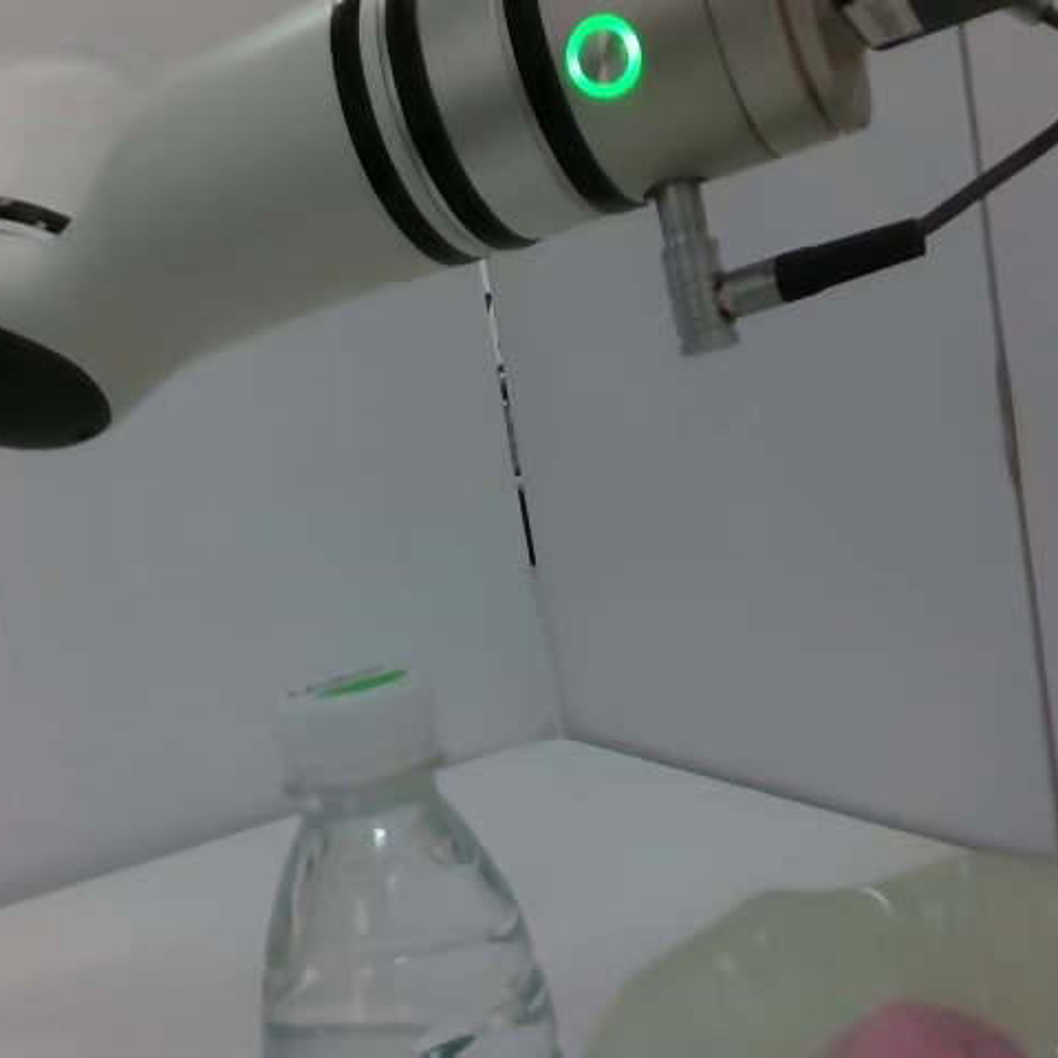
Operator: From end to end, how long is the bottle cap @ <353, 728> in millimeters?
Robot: The longest visible dimension of the bottle cap @ <353, 728> is 29 millimetres.
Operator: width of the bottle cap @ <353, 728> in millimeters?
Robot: A gripper closing on the bottle cap @ <353, 728> needs an opening of about 20 millimetres.
